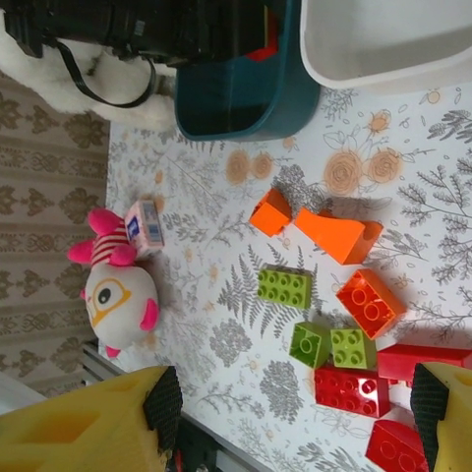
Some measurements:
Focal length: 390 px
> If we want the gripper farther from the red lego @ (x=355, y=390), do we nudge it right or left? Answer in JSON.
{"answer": "left"}
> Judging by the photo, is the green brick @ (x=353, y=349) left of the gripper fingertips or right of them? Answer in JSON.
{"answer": "right"}
